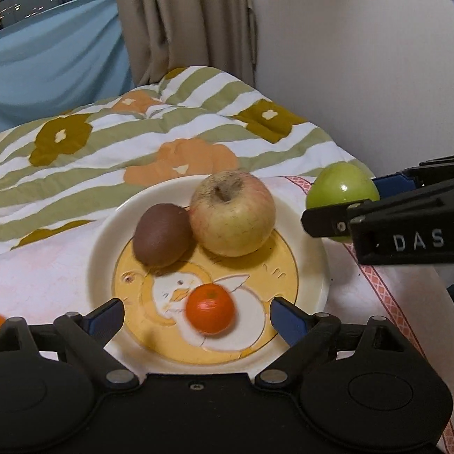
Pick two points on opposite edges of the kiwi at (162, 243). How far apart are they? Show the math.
True size ≈ 5.6 cm
Edges: (156, 204), (166, 266)
Apparent size = √((166 - 156)² + (266 - 204)²) = 63 px
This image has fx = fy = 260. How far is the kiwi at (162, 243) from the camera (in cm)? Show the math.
Depth = focal length × true size / apparent size = 260 × 5.6 / 63 = 23.1 cm
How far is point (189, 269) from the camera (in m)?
0.230
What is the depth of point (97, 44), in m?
0.962
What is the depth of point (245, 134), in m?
0.685
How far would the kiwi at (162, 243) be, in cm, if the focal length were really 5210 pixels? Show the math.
Depth = focal length × true size / apparent size = 5210 × 5.6 / 63 = 463.1 cm
